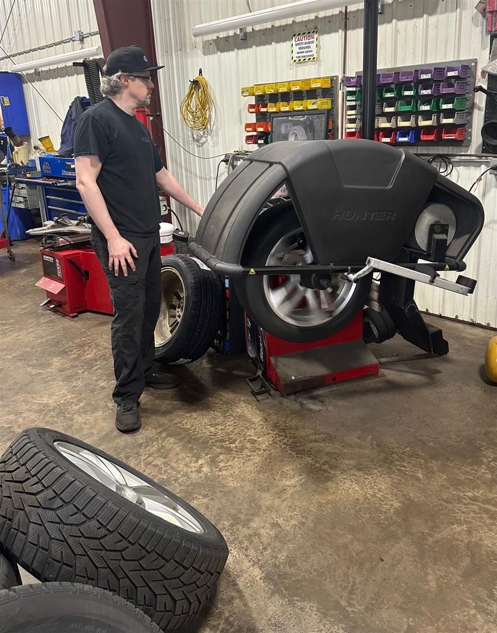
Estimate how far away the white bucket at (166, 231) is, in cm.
395.5
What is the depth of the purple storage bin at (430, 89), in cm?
337.1
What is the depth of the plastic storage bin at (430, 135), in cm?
346.5
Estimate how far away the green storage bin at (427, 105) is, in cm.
341.4
